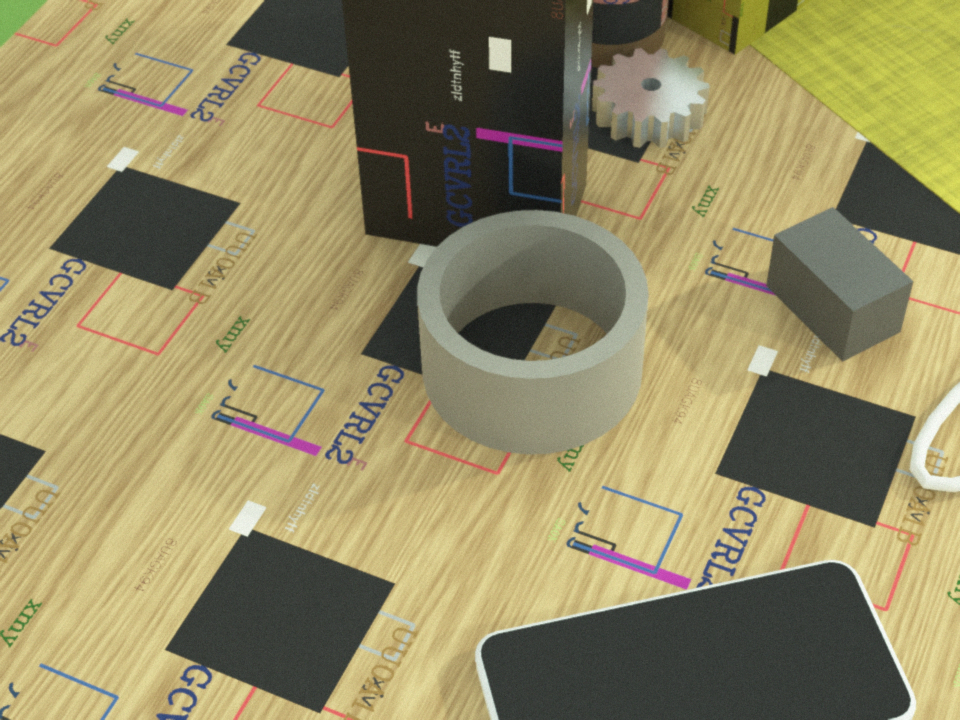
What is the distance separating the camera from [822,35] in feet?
2.844

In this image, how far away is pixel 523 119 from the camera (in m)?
0.701

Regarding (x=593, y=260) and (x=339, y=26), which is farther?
(x=339, y=26)

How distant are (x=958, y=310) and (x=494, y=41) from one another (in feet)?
0.784

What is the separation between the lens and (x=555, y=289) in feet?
2.429

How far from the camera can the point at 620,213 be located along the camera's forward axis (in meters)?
0.785

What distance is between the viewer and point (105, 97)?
847mm

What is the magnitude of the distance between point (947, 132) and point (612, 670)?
1.141 ft

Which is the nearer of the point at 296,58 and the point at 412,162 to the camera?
the point at 412,162

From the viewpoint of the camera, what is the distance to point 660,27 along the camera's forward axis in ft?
2.796

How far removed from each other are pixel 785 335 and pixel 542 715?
21.8 centimetres

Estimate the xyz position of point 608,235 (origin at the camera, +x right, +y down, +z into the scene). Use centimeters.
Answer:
(5.4, -5.2, 70.8)

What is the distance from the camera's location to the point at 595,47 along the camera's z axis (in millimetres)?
846

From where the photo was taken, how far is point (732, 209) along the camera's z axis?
0.786 metres

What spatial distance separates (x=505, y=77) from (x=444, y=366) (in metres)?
0.120

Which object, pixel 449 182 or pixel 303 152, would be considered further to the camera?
pixel 303 152

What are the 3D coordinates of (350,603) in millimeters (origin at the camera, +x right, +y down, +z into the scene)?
(-50, 93, 648)
